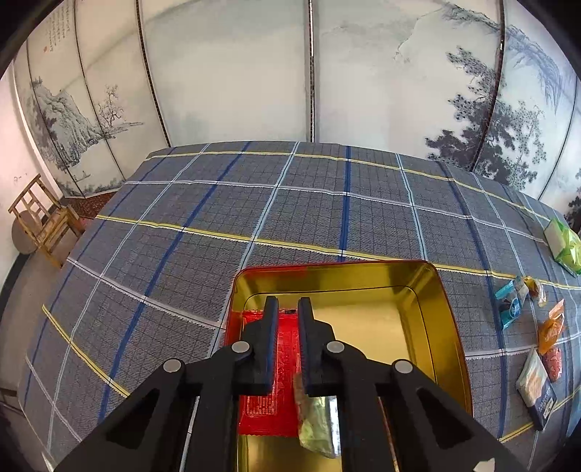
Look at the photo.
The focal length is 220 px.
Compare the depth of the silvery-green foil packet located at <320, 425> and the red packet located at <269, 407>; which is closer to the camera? the silvery-green foil packet
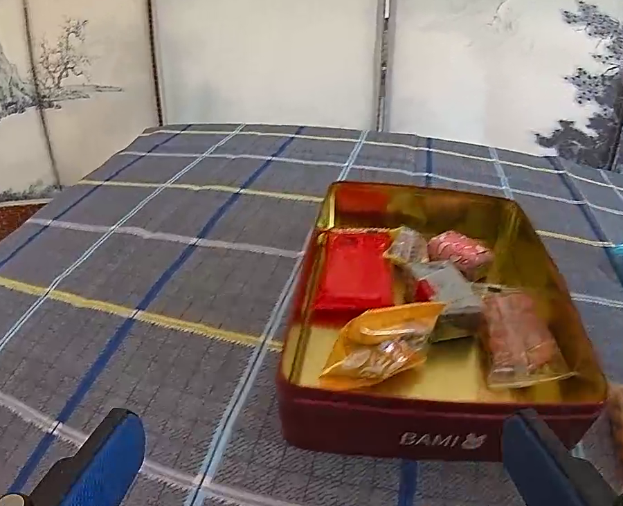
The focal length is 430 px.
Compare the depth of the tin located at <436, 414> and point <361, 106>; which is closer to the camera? the tin located at <436, 414>
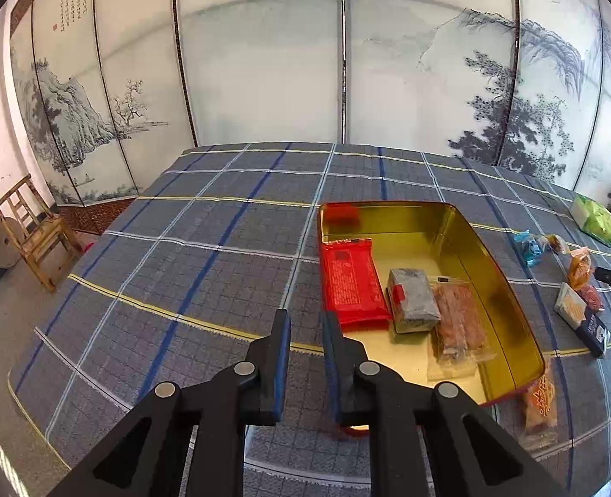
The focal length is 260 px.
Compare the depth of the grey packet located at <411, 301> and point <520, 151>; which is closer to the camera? the grey packet located at <411, 301>
